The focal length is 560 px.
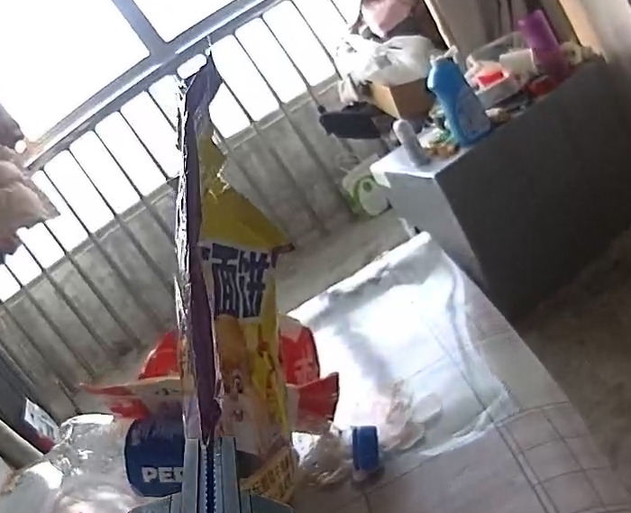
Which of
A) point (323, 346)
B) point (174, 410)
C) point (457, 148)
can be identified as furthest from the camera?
point (457, 148)

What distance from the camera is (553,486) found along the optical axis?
0.276 meters

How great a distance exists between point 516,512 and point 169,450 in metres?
0.230

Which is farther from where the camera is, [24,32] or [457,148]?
[24,32]

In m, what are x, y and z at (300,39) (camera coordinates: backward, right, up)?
(-2.338, -0.037, 0.965)

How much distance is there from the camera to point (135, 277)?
2.524 metres

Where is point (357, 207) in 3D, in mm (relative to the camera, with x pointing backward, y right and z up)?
(-2514, 192, 221)

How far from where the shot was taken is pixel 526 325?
1.177 m

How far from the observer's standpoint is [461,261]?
4.043 feet

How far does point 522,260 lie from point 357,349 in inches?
31.09

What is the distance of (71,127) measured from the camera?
88.95 inches

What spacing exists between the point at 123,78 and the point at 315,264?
118.6cm

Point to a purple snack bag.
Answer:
[202, 290]

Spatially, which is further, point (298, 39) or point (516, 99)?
point (298, 39)

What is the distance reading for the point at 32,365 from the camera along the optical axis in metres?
2.534

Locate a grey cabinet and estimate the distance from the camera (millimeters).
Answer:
(516, 200), 1151 millimeters

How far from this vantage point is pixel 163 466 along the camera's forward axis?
349 millimetres

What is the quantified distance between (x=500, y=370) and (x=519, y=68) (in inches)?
40.69

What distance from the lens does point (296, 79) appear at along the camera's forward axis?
2.388m
